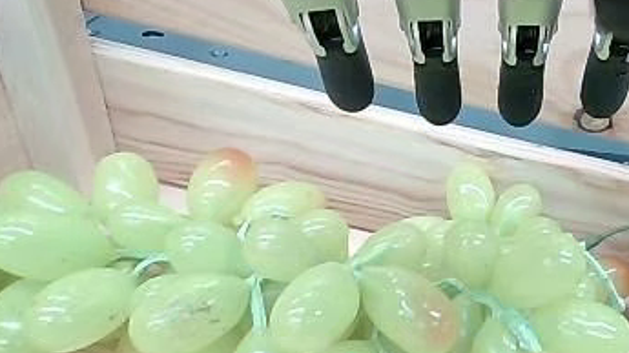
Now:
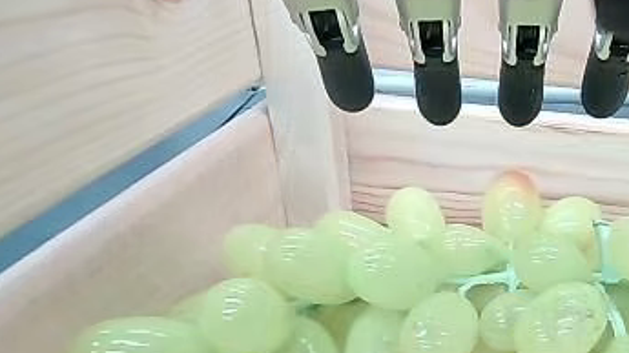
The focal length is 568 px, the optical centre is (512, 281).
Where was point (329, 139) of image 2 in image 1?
[68, 89]
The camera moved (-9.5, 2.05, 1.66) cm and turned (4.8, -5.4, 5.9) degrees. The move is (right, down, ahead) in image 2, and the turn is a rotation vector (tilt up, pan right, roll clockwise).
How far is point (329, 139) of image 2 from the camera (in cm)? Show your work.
Same point in image 1: (68, 89)
Lens distortion: small
With the camera's turn undone = (68, 89) rotated by (-4.8, 5.4, -5.9) degrees = (143, 191)
Shift in x = 143 - 329 = -186 px
Pixels from centre = 143 - 512 = -369 px
Depth = (focal length * move right - pixels from centre * move ahead) / shift = (568 * (-9.5) - (-369) * 1.66) / (-186) = (-5396 - (-612.54)) / (-186) = -4783.46 / (-186) = 25.7 cm
